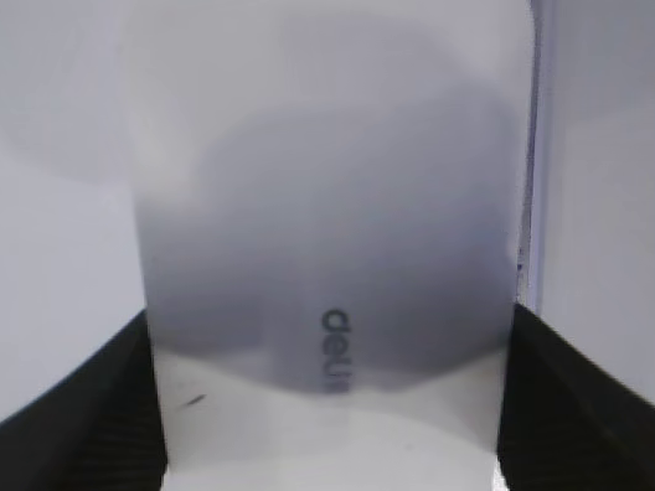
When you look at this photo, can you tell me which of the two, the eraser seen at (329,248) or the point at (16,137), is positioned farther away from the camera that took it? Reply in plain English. That would be the point at (16,137).
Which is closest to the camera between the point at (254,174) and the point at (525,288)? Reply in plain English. The point at (254,174), by the look of it.
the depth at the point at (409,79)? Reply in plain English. Roughly 0.089 metres from the viewpoint.
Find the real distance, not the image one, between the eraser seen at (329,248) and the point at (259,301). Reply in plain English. It's about 0.015 metres.
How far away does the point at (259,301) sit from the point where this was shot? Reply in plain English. About 0.100 metres.
